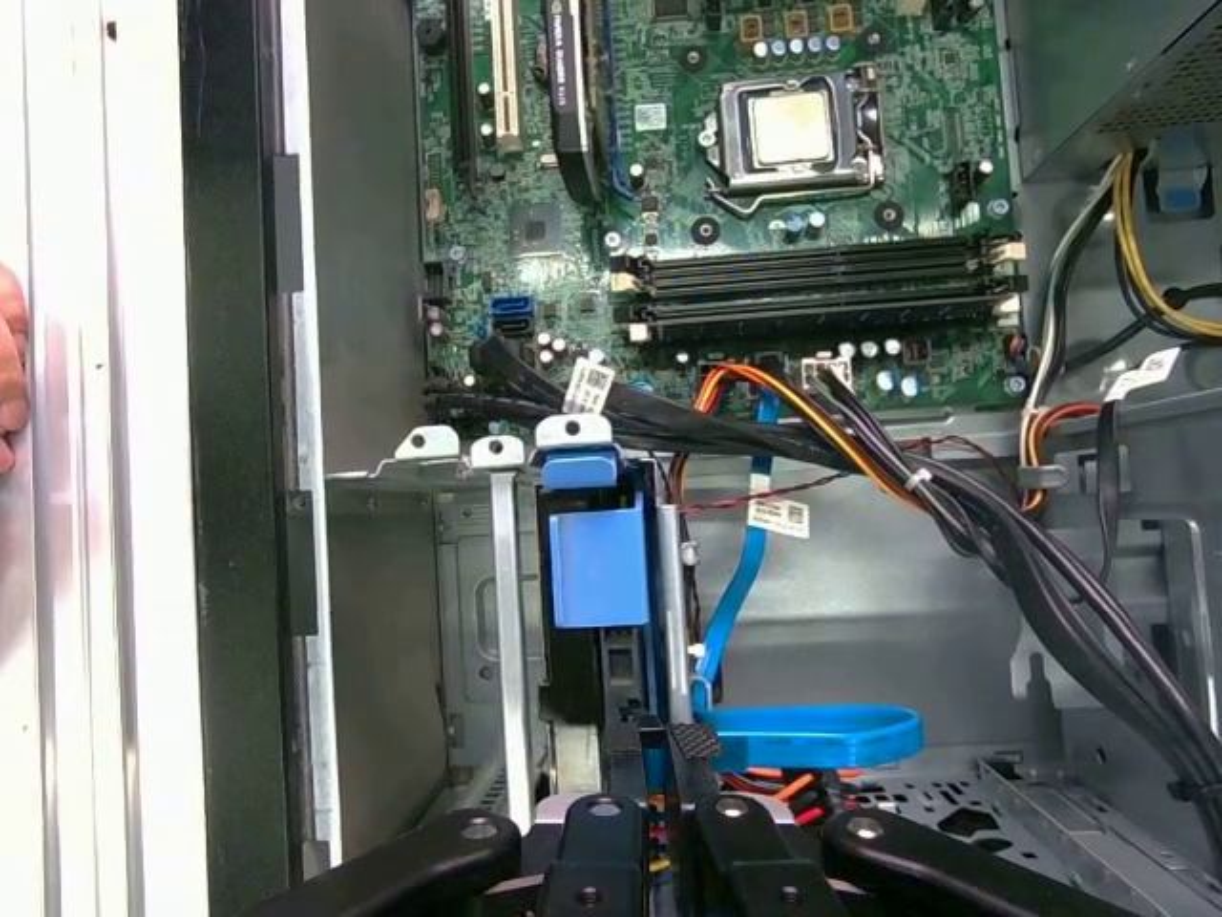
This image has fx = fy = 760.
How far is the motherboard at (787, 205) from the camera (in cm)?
31.3
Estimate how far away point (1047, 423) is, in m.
0.281
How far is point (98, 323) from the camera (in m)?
0.356
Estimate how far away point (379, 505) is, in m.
0.263
